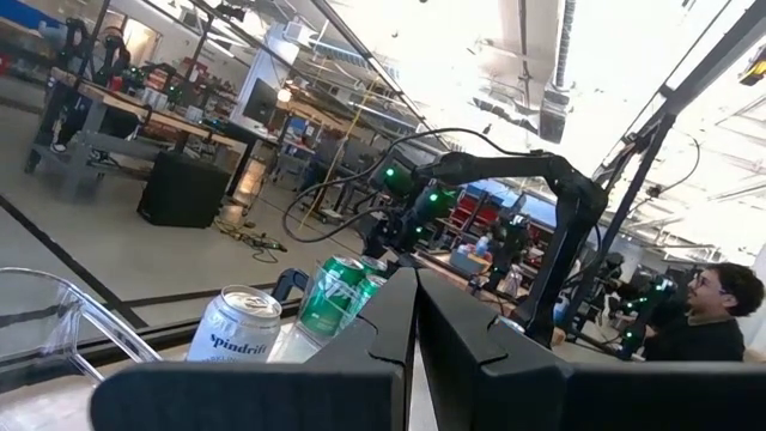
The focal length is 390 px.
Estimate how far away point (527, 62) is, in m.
3.730
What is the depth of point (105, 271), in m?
2.280
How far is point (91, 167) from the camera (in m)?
3.178
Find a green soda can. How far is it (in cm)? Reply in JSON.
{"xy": [341, 273], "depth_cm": 58.9}
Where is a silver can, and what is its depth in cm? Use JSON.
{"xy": [237, 331], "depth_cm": 31.5}
